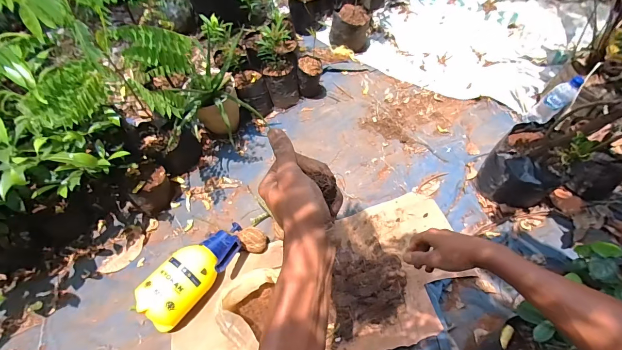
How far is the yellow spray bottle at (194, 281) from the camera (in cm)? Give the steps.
Edge pixels: (232, 232), (150, 321)
Actual span ≈ 32.1 cm
Apparent span = √((232 - 150)² + (321 - 232)²) = 121 px
Focal length ≈ 330 px
Depth = focal length × actual span / apparent span = 330 × 32.1 / 121 = 87.5 cm
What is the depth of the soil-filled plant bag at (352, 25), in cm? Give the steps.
Edge pixels: (354, 4), (354, 52)
Actual span ≈ 20.7 cm
Apparent span = 52 - 4 = 48 px
Depth = focal length × actual span / apparent span = 330 × 20.7 / 48 = 142.3 cm
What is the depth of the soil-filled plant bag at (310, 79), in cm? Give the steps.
Edge pixels: (308, 55), (311, 98)
Actual span ≈ 16.6 cm
Apparent span = √((311 - 308)² + (98 - 55)²) = 43 px
Depth = focal length × actual span / apparent span = 330 × 16.6 / 43 = 127.4 cm
